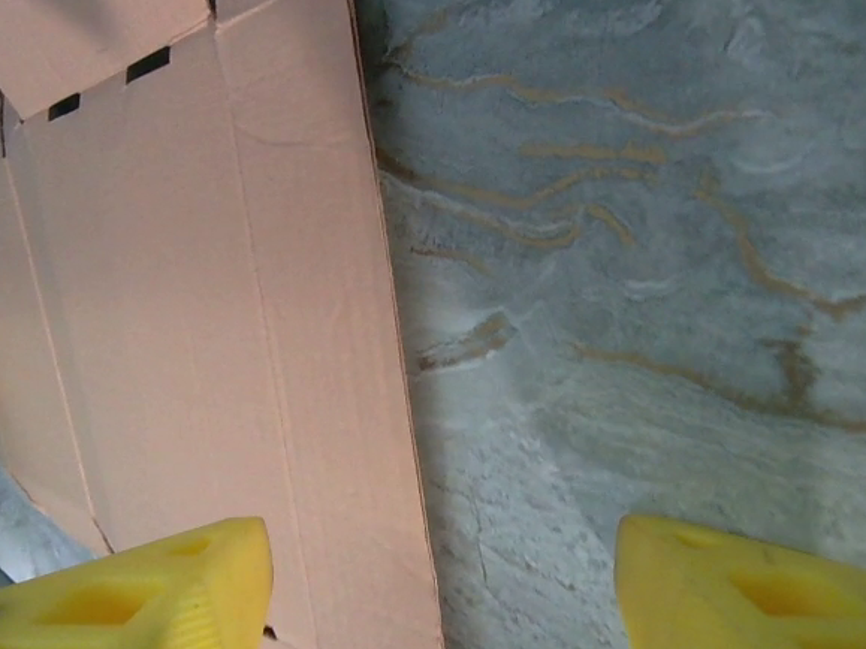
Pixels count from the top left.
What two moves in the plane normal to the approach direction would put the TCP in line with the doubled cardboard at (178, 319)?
0.071 m to the left, 0.005 m up.
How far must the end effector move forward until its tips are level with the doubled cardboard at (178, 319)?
0.073 m.
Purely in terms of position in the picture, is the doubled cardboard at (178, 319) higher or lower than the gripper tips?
Higher.
